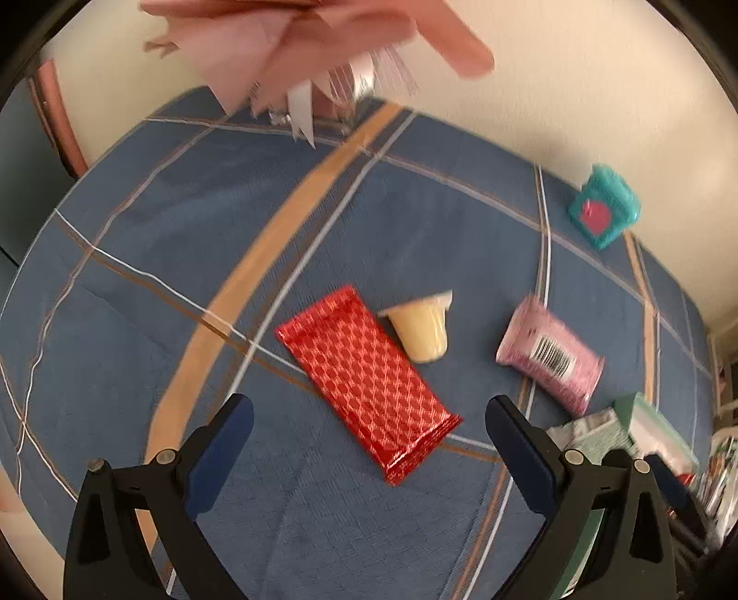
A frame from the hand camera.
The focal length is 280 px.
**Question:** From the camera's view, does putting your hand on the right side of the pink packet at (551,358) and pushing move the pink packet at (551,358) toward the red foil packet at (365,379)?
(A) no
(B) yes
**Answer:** (B)

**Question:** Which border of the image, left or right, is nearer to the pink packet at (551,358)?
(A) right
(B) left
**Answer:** (A)

